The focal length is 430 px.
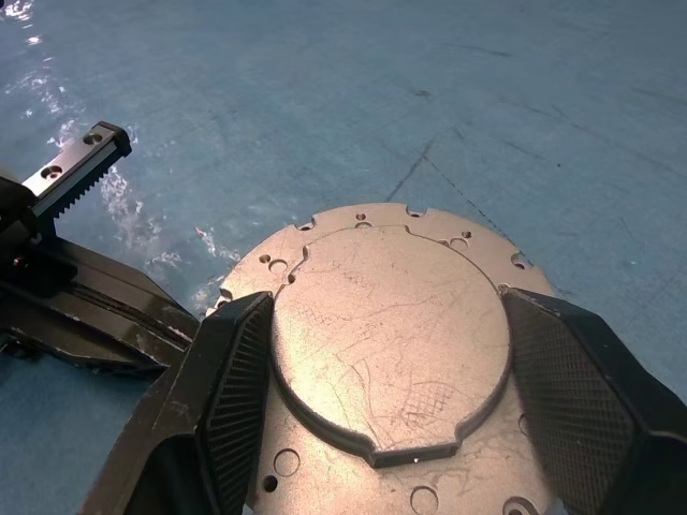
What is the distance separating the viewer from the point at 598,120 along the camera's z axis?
0.760 ft

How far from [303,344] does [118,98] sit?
0.895 feet

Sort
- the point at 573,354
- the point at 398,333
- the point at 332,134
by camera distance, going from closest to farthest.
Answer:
the point at 573,354 < the point at 398,333 < the point at 332,134

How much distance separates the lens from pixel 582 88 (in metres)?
0.25

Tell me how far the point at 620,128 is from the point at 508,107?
5.9cm

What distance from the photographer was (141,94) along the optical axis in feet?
0.94

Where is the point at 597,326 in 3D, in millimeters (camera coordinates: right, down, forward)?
(46, 12, 76)

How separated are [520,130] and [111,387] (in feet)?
0.75

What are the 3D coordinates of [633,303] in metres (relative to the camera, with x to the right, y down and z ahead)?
(0.111, 0.017, 0.158)

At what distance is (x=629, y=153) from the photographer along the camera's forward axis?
0.21 meters

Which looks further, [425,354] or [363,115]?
[363,115]

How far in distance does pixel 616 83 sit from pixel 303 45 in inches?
8.20

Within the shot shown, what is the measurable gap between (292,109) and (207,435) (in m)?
0.23

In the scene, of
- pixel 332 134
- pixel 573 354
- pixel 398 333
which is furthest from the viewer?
pixel 332 134

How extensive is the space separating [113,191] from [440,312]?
19.3 centimetres

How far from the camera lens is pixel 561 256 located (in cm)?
17.4

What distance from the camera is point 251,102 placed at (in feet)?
0.88

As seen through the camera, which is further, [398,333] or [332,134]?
[332,134]

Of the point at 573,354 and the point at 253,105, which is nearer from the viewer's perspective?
the point at 573,354

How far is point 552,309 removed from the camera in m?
0.08

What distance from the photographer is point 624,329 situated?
15.1 cm

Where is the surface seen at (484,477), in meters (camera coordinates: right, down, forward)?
(0.028, 0.042, 0.080)

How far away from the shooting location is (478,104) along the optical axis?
250 millimetres
